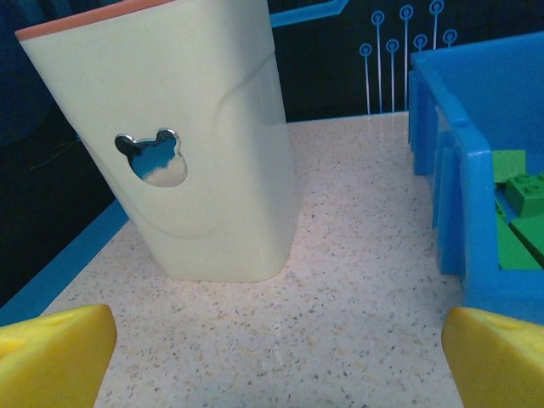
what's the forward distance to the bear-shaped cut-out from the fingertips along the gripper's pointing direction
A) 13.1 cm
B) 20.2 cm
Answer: A
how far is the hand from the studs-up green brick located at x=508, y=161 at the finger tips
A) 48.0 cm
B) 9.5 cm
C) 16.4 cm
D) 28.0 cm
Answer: D
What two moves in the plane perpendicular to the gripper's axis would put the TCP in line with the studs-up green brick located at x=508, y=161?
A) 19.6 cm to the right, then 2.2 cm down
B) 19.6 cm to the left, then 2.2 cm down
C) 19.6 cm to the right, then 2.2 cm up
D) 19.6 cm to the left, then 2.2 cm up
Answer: A
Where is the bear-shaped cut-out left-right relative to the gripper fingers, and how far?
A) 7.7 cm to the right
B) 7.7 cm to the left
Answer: B
